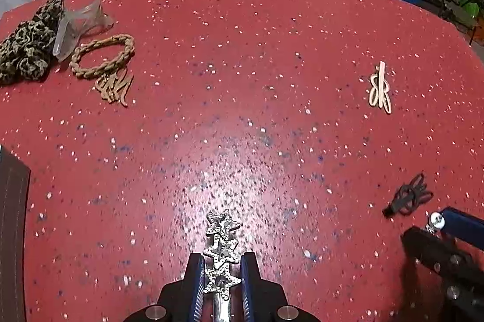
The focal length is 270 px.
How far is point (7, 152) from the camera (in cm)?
12.7
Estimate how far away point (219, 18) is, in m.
0.214
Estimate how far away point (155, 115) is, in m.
0.171
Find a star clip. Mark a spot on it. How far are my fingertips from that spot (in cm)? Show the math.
Where the fingertips would meet: at (222, 260), depth ~ 13.1 cm
Star clip: at (221, 225), depth ~ 14.3 cm
Forward = object depth - fingertip depth = 14.3 - 13.1 = 1.2 cm
Right of the fingertips ~ -0.1 cm
Down from the fingertips ~ -1.6 cm
Straight-line distance = sqrt(forward**2 + right**2 + down**2) = sqrt(1.2**2 + (-0.1)**2 + (-1.6)**2) = 2.0 cm
